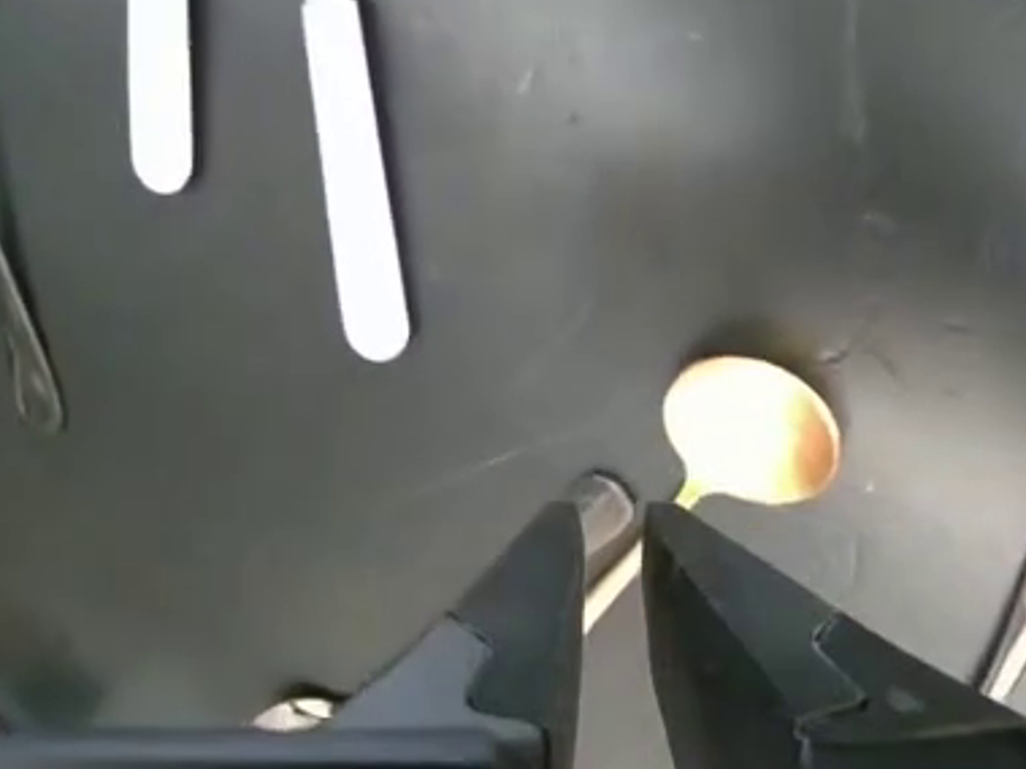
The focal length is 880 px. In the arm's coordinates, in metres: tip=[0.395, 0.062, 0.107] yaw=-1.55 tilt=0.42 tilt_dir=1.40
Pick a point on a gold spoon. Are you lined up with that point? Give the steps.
Gold spoon: pixel (751, 426)
Where the gripper would land: (758, 378)
Gap right in the picture ≈ -0.001 m
Gap up in the picture ≈ -0.012 m
Picture right, in the arm's axes = (cos(yaw), sin(yaw)) = (cos(-1.55), sin(-1.55)) = (0.021, -1.000)
Picture up, in the arm's axes = (-sin(yaw), cos(yaw)) = (1.000, 0.021)
Move = gap right * picture right + gap up * picture up = -0.001 * (0.021, -1.000) + (-0.012) * (1.000, 0.021) = (-0.012, 0.001) m
Goal = tip + move = (0.395, 0.062) + (-0.012, 0.001) = (0.383, 0.063) m
Distance to move = sqrt((-0.012)^2 + 0.001^2) = 0.012 m
Lined up (within 0.02 m)? 0.012 < 0.02, so yes
